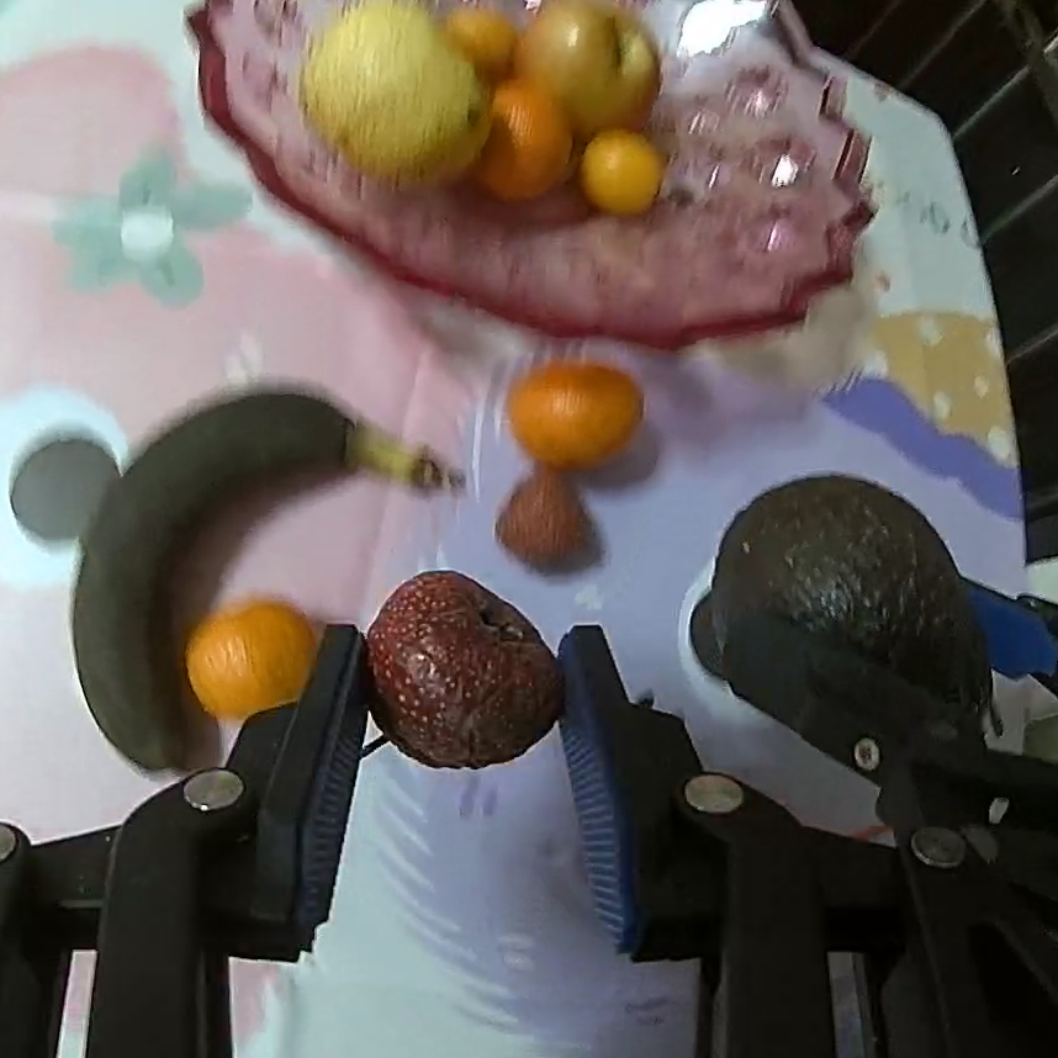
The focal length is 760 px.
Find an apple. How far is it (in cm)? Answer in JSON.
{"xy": [581, 48], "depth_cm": 26.4}
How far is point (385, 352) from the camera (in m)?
0.27
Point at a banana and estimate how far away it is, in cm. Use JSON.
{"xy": [239, 443], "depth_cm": 22.5}
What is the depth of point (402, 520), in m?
0.25
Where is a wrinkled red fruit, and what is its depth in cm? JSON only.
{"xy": [465, 677], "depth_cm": 10.5}
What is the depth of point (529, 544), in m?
0.24
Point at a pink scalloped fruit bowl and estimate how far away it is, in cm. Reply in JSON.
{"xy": [760, 215], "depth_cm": 28.1}
